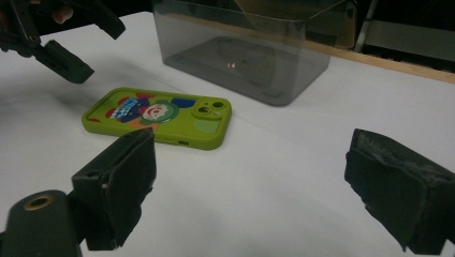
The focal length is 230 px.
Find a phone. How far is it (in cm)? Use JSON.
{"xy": [187, 118], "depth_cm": 24.6}
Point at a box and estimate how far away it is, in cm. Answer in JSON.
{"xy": [237, 42], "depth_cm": 26.1}
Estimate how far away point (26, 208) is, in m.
0.059
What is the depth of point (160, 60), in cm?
38.5
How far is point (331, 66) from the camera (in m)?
0.365
